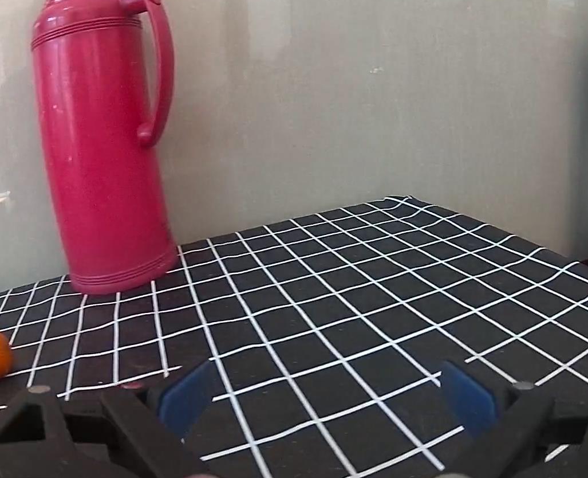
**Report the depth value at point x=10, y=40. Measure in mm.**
416 mm or so.

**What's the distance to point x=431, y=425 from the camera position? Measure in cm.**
The camera is 20.8 cm from point x=431, y=425.

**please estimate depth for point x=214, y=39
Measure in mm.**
Looks like 515 mm.

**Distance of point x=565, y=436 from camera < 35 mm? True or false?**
false

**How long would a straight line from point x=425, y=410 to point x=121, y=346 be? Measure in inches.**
~9.4 in

